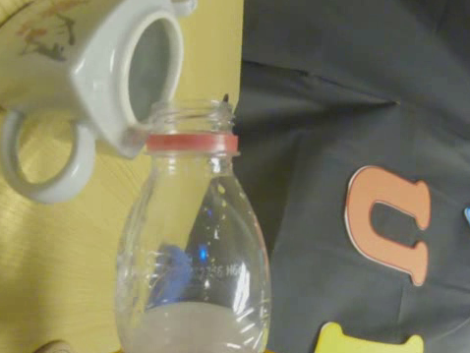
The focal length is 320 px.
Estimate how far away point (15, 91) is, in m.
0.079
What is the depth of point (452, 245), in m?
0.739
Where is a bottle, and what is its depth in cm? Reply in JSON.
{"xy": [193, 267], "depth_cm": 9.6}
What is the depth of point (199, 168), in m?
0.099
